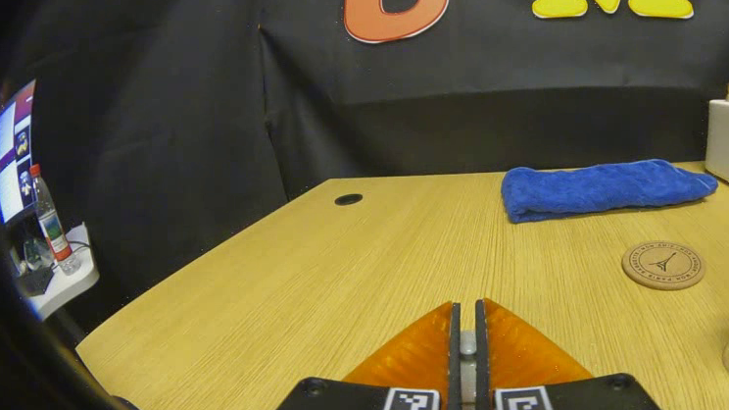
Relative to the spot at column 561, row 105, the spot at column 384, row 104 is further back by 20.9 centimeters.
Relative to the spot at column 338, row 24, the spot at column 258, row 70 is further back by 13.1 centimeters.
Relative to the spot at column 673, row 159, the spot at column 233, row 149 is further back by 45.4 centimeters.
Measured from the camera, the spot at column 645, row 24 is 29.9 centimeters away.
